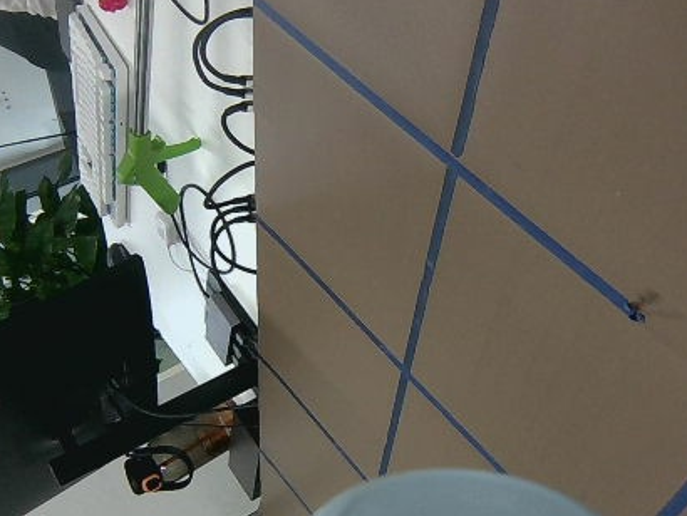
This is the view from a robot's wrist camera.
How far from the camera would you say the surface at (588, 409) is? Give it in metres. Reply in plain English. Somewhere near 0.509 m.
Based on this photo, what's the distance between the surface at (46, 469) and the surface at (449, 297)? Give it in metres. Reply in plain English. I'd say 0.815 m.
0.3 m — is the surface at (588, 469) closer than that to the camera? No.
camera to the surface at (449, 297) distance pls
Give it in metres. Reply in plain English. The depth is 0.589 m.
